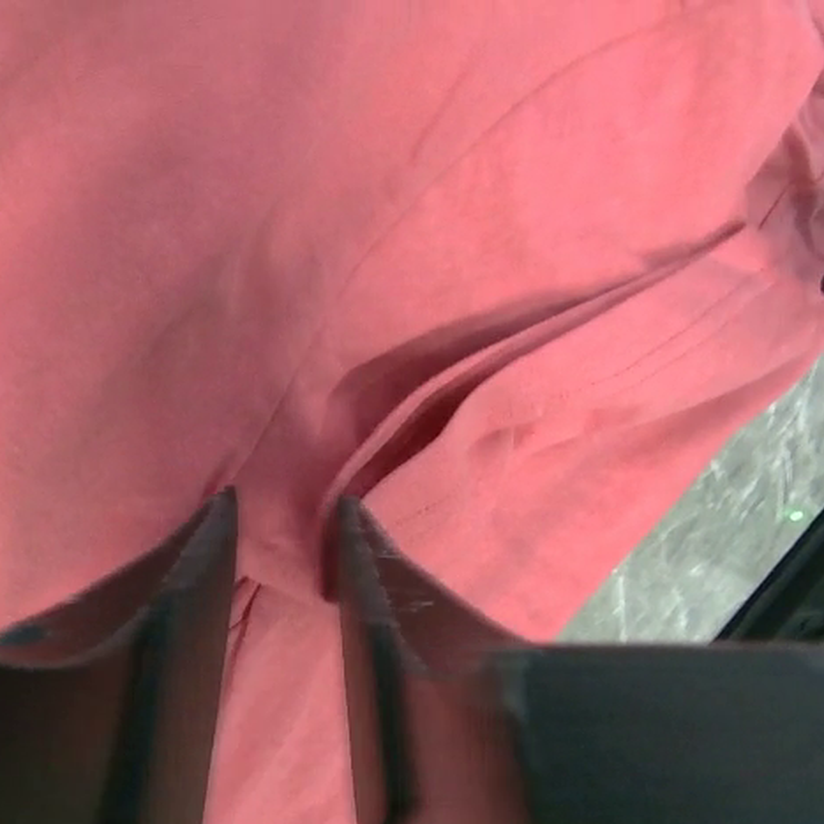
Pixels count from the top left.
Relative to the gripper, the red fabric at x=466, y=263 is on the right.
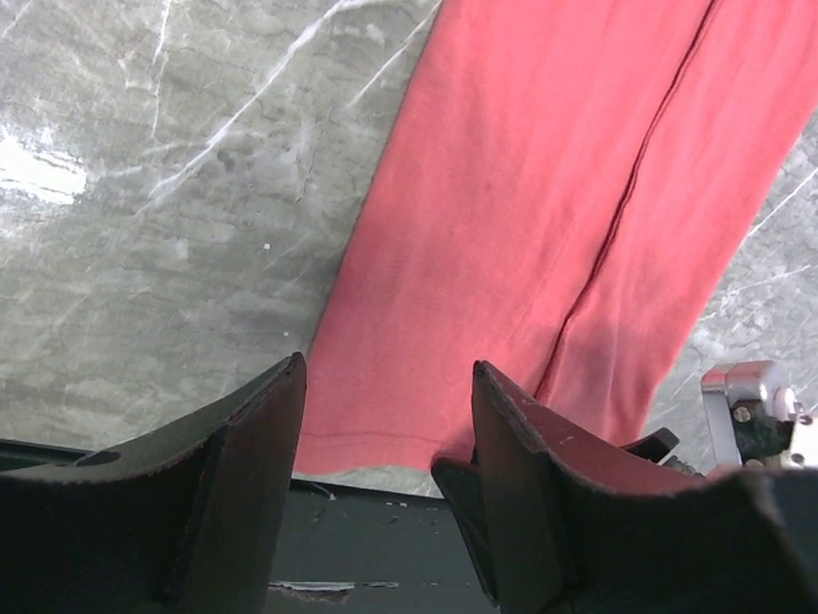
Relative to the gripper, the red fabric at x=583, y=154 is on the right.
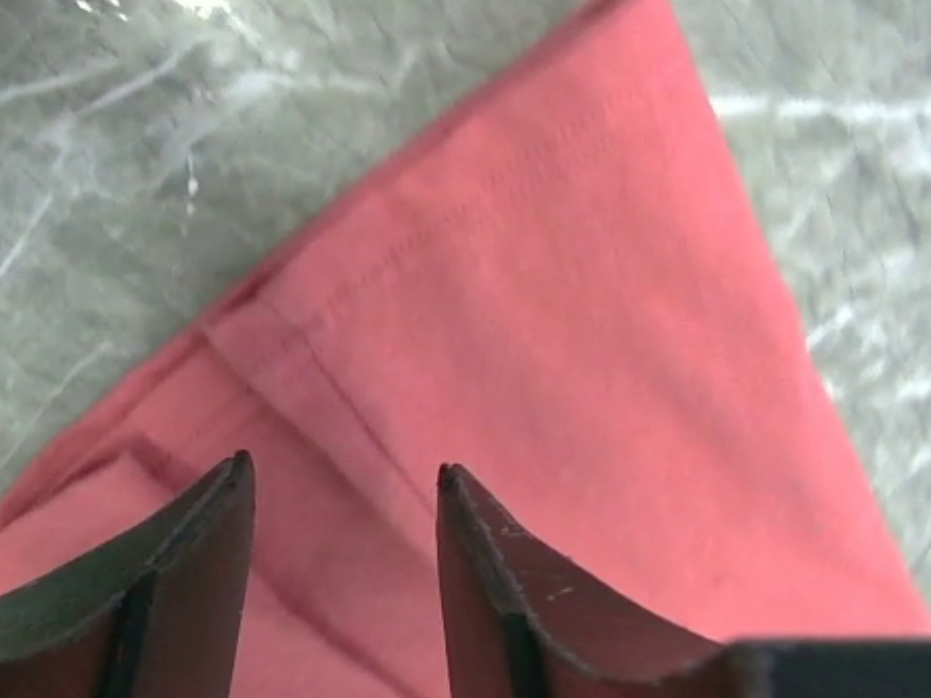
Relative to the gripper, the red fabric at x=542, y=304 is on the right.
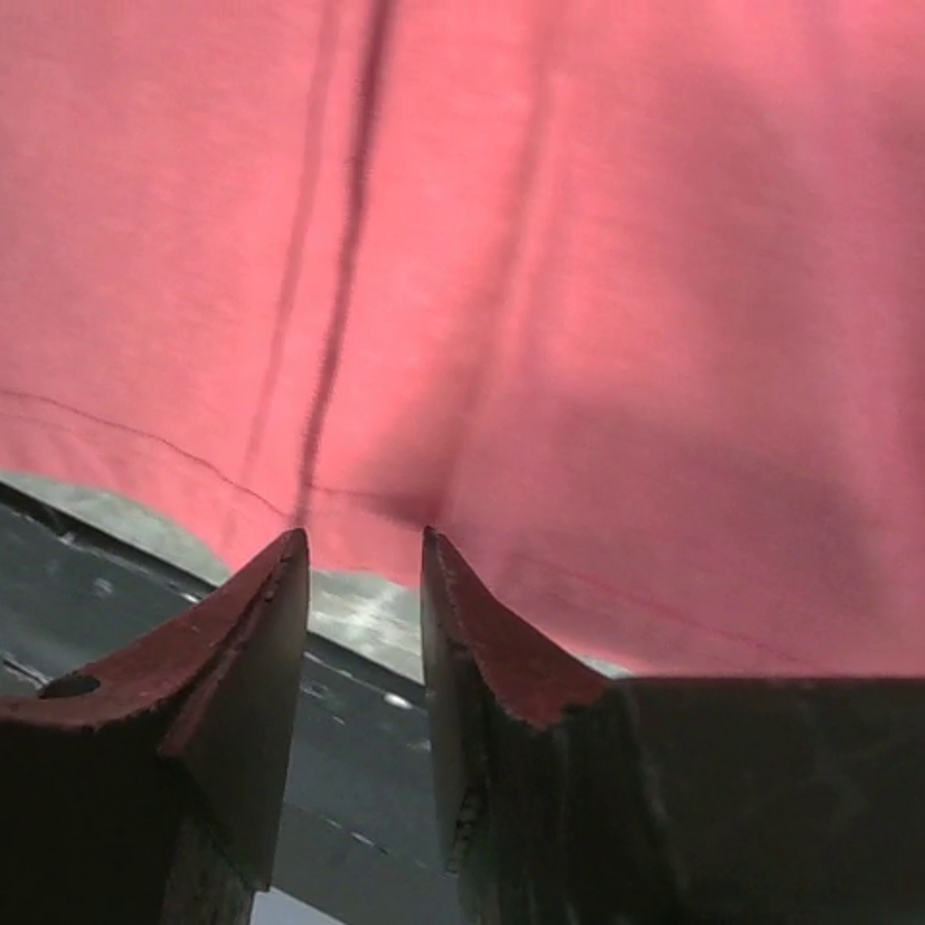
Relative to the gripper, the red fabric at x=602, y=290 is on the right.
